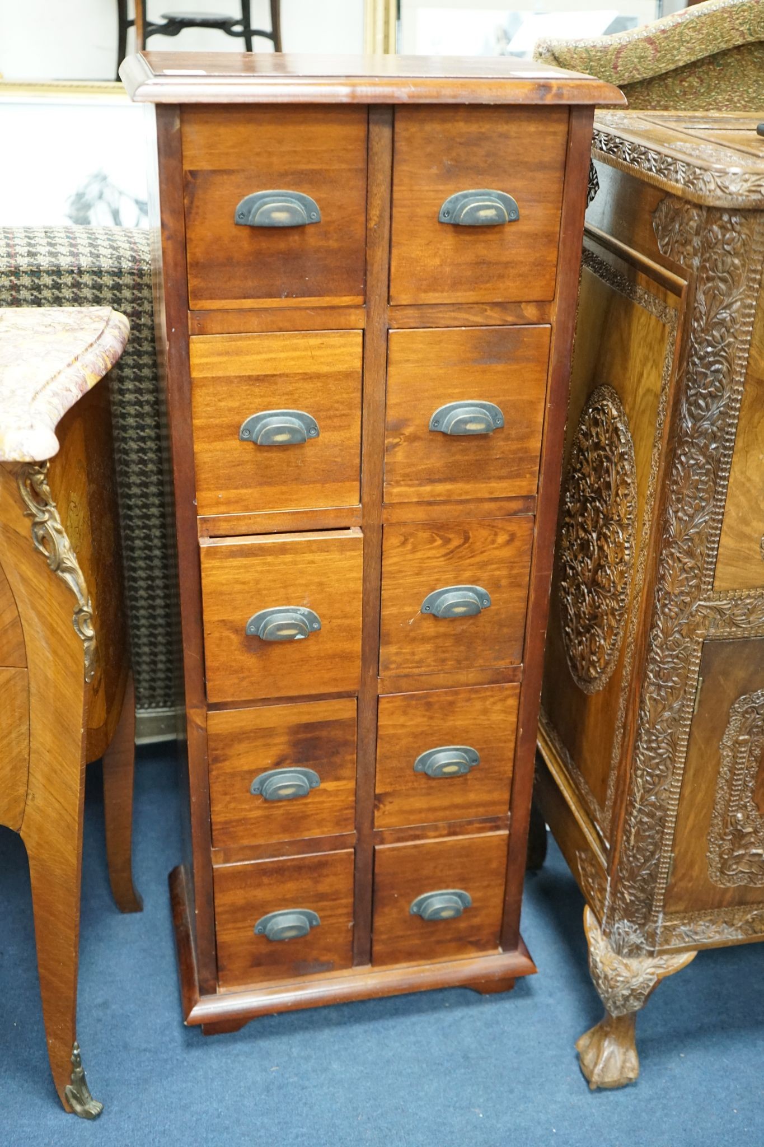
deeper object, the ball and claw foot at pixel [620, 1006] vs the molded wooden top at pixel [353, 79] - the ball and claw foot
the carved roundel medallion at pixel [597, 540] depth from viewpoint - 1.98 metres
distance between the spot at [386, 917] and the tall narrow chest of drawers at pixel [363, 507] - 0.56 metres
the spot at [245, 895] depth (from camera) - 2.01 metres
